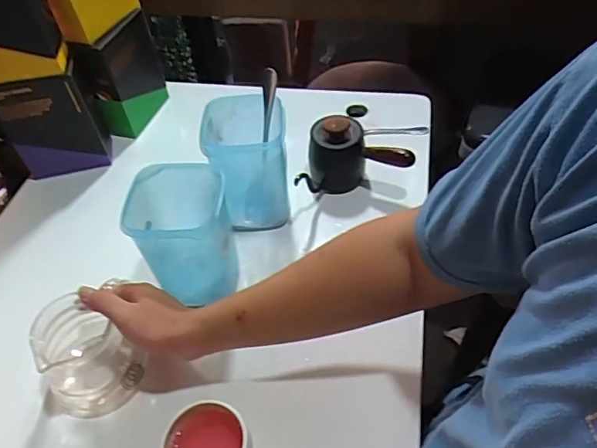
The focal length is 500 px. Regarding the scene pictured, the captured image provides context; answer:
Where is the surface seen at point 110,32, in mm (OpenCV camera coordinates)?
(-269, -274, 723)

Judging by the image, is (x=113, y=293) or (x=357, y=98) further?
(x=357, y=98)

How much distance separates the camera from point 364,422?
50.1 centimetres

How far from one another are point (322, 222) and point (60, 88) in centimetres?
38.4

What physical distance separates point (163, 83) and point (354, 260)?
557 millimetres

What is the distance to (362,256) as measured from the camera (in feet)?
1.498

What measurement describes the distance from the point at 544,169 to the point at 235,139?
1.526 ft

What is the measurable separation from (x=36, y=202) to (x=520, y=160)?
62.9cm

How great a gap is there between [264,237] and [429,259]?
1.036 ft

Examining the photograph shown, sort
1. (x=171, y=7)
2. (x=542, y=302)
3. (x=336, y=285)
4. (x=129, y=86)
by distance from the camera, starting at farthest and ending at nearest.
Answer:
(x=171, y=7) > (x=129, y=86) > (x=336, y=285) > (x=542, y=302)

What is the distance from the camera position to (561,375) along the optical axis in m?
0.232

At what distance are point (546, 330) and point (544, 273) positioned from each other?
0.030 meters

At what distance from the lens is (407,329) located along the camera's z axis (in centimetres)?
52.7

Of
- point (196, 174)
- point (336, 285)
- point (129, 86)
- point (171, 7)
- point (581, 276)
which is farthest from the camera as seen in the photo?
point (171, 7)

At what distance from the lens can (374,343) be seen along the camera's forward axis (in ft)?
1.757

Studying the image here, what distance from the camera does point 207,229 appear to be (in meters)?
0.504

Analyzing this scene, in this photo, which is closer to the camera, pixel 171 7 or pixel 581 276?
pixel 581 276

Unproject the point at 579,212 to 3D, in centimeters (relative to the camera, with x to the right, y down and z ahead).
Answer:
(13.1, -0.5, 23.4)

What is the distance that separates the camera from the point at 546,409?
0.239 meters

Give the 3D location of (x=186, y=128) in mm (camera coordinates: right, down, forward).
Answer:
(-194, -165, 873)

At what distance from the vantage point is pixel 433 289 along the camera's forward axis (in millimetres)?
444

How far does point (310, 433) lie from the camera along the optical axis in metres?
0.495

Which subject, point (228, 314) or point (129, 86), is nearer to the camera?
point (228, 314)
